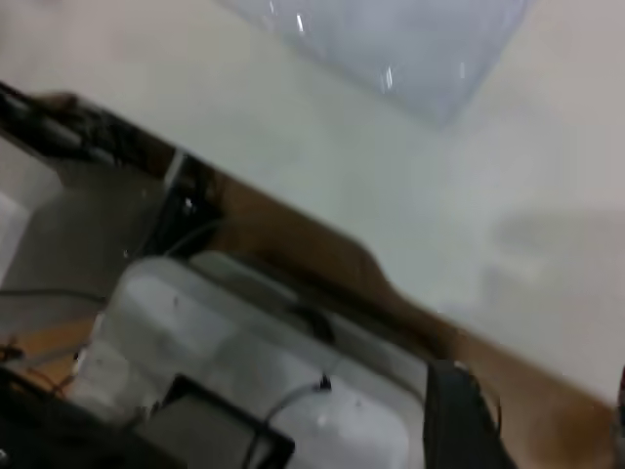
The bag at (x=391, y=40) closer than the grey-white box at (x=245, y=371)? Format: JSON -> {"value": true}
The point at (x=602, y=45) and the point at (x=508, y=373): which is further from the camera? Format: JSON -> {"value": "point at (x=508, y=373)"}
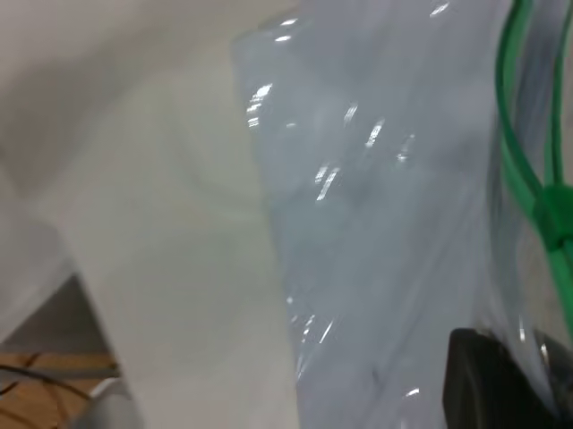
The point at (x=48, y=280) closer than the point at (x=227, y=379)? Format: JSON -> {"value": false}
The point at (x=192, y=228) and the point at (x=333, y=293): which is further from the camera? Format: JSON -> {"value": "point at (x=192, y=228)"}
